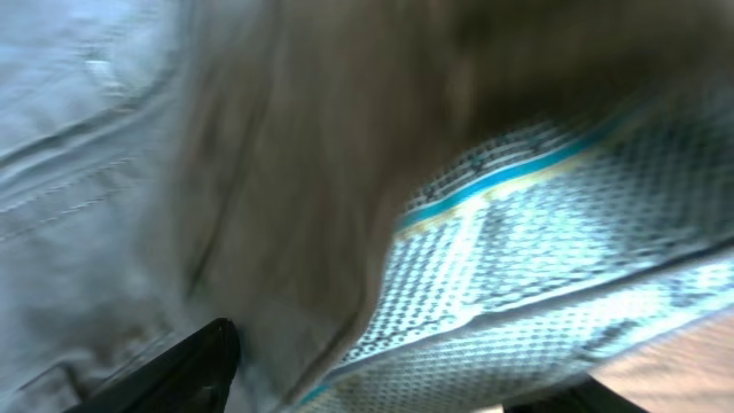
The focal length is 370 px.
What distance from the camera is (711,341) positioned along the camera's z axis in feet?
0.815

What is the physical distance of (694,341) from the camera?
0.813 feet

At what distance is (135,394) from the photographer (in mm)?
58

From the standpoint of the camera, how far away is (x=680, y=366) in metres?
0.249

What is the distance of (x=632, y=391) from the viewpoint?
249 millimetres
